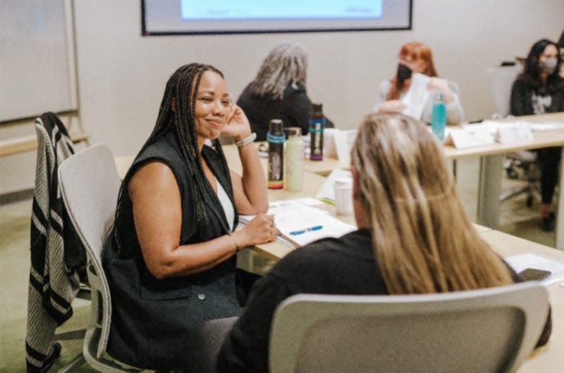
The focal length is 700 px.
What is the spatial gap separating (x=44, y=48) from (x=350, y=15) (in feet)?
8.23

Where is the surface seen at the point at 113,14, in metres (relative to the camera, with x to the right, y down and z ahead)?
(-1.16, -1.19, 4.86)

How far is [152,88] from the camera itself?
515cm

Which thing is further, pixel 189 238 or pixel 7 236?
pixel 7 236

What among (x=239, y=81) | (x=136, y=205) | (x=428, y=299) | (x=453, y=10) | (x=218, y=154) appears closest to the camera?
(x=428, y=299)

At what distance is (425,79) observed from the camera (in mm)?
3748

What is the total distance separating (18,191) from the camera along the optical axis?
4773 mm

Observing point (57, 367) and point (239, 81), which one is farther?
point (239, 81)

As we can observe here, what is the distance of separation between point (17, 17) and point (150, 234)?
3.16 meters

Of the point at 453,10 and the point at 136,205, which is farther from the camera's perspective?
the point at 453,10

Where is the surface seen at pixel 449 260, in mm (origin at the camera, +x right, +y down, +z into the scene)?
(271, 120, 1137)

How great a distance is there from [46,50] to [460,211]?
4007 mm

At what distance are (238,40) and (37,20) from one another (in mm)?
1536

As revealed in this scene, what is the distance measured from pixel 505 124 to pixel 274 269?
9.47ft

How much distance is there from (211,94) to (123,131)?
3261 mm

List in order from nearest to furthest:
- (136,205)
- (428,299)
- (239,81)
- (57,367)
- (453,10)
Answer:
(428,299)
(136,205)
(57,367)
(239,81)
(453,10)

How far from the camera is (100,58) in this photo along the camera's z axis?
192 inches

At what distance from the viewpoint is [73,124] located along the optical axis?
4.92 m

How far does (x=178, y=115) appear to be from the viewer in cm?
197

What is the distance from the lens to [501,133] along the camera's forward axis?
357 cm

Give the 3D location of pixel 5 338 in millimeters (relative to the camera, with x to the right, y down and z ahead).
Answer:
(-1127, 622, 2859)

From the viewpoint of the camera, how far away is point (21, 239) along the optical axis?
407cm

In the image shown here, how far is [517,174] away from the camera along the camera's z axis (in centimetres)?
560
